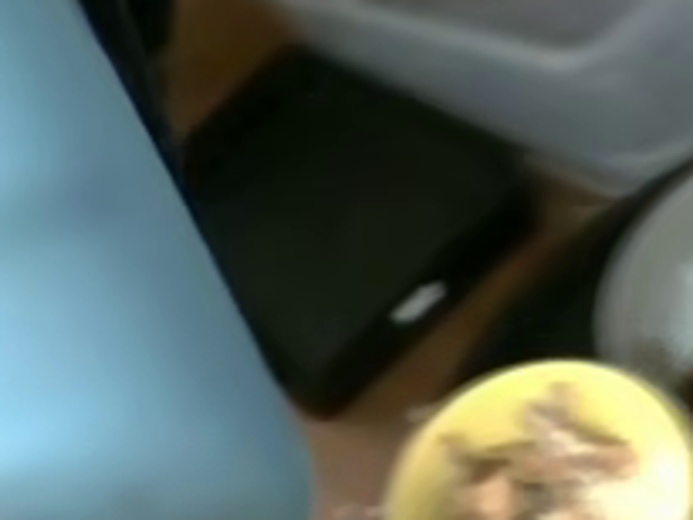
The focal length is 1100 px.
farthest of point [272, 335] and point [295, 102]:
Point [295, 102]
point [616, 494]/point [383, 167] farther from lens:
Point [383, 167]
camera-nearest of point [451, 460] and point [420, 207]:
Point [451, 460]
